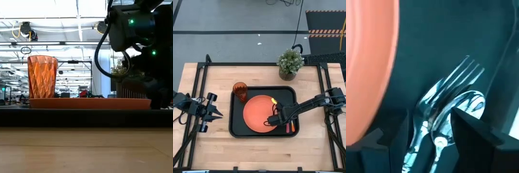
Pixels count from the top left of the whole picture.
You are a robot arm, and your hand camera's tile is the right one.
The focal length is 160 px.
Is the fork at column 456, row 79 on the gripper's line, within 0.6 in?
no

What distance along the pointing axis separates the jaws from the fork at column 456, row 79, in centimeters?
3.4 cm

